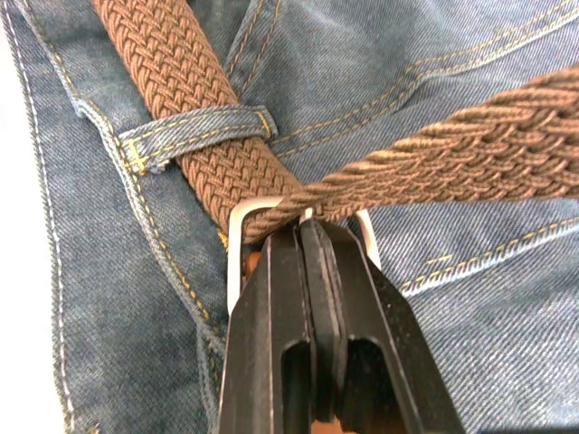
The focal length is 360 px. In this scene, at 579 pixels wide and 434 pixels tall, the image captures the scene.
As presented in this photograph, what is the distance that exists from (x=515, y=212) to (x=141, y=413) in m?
0.120

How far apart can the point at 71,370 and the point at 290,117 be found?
10.2 cm

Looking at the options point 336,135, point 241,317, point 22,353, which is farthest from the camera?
point 336,135

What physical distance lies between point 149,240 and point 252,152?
0.137 feet

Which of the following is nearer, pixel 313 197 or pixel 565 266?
pixel 313 197

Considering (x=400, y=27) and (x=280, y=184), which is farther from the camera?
(x=400, y=27)

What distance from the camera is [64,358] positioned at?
92 millimetres

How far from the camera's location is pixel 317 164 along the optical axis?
0.405 ft

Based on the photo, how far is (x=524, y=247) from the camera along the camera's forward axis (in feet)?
0.351

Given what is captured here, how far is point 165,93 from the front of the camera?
0.117 m

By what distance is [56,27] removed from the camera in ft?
0.476

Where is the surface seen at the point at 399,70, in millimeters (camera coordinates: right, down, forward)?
(43, -56, 138)

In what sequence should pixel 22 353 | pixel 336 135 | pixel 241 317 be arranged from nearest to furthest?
pixel 241 317, pixel 22 353, pixel 336 135

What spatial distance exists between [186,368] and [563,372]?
0.100m

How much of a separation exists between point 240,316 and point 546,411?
3.43 inches

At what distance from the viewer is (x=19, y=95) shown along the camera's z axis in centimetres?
13.1

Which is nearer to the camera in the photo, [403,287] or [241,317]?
[241,317]

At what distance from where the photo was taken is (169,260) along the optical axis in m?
0.101

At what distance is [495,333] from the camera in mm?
100

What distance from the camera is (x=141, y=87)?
0.119 m

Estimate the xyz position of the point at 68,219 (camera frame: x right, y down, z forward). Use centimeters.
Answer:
(-6.8, 0.1, 10.9)

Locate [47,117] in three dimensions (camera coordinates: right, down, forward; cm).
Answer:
(-8.7, -3.5, 12.7)

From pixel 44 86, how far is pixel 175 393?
0.122m
